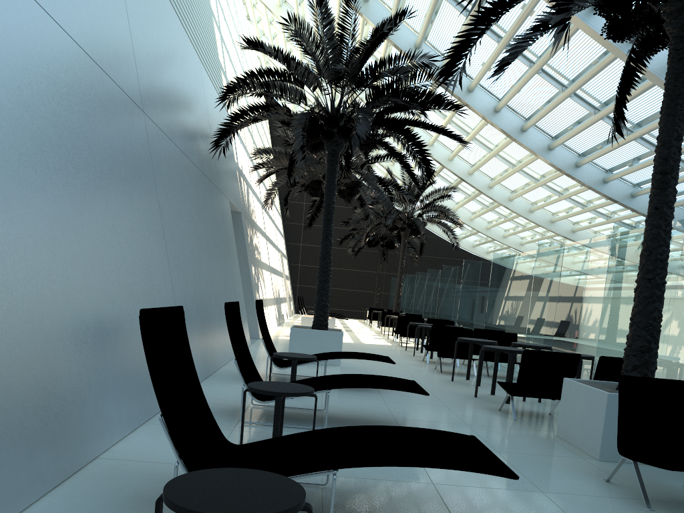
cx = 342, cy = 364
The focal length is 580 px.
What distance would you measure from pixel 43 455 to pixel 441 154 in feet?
72.1

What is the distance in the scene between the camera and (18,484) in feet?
10.3

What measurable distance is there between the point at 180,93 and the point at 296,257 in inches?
1046

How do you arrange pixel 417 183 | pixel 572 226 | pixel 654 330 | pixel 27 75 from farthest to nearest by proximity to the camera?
1. pixel 572 226
2. pixel 417 183
3. pixel 654 330
4. pixel 27 75

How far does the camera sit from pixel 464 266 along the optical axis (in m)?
16.5

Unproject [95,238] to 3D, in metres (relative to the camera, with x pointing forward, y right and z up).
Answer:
(4.72, -2.00, 1.03)

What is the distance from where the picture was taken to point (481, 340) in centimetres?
989

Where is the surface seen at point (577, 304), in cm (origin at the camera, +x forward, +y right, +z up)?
(1009, 408, 104)

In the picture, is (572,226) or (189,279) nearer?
(189,279)

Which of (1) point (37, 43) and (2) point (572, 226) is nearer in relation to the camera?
(1) point (37, 43)

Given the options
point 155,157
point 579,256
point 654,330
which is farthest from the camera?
point 579,256

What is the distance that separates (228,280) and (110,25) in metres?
5.74

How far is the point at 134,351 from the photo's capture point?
5.30m

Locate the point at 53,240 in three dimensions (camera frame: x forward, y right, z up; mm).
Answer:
(3945, -1957, 845)

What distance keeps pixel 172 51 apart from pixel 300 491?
28.4 feet

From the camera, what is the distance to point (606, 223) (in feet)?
67.4

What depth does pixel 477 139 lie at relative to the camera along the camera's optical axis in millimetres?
19878

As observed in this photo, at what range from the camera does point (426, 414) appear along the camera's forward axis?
6.97 m

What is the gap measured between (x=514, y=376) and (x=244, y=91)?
7.40 metres

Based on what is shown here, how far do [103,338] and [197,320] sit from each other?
3.49 m

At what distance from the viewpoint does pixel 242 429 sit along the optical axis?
4880 mm

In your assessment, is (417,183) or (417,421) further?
(417,183)

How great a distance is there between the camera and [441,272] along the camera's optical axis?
21992mm
